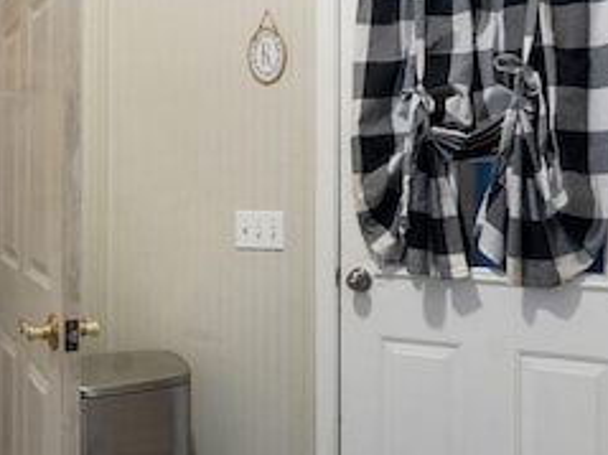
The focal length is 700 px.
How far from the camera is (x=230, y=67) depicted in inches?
89.5

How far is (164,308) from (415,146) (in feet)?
3.44

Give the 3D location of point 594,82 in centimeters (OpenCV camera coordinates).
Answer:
(72, -38, 191)

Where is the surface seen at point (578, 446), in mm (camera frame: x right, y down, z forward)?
(692, 562, 1997)

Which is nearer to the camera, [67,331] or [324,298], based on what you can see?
[67,331]

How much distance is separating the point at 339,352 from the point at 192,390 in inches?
22.0

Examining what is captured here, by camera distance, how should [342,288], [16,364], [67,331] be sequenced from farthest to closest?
[342,288] > [16,364] > [67,331]

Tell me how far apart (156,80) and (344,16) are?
70 centimetres

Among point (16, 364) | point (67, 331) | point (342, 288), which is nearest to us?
point (67, 331)

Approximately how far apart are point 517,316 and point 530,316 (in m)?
0.03

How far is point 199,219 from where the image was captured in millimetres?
2365

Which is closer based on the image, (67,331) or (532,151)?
(67,331)

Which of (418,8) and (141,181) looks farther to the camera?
(141,181)

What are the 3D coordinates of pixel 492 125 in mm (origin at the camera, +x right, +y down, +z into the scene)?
(487, -280, 1965)

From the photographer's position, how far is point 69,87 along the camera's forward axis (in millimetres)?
1316

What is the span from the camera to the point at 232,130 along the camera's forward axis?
2.29m

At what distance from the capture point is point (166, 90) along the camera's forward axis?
238cm

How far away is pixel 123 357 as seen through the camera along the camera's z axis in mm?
2290

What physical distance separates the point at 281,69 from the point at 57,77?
3.14 feet

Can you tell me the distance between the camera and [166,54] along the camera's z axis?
2370 mm

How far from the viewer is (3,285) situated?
1.91 m

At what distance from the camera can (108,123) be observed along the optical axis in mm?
2488

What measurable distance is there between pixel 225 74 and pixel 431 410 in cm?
121
